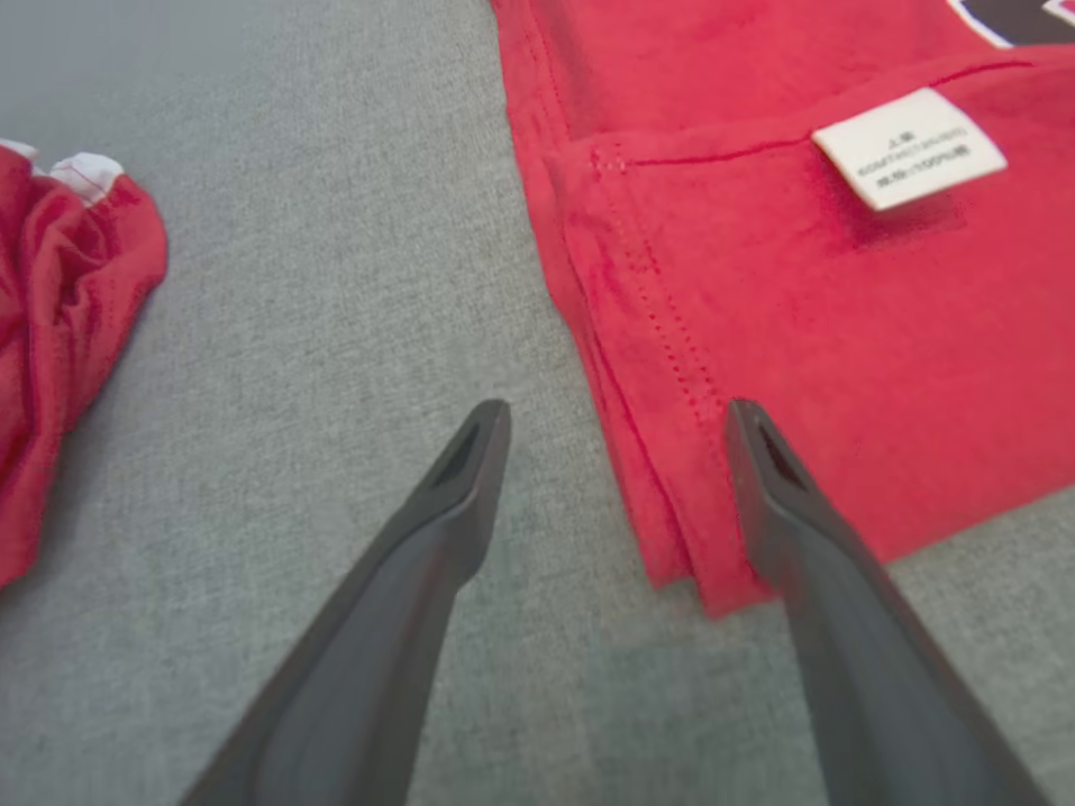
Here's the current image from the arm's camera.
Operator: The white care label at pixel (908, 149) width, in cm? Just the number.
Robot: 2.8
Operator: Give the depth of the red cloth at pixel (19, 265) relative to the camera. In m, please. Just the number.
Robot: 0.142
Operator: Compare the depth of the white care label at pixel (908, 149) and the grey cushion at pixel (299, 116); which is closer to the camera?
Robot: white care label
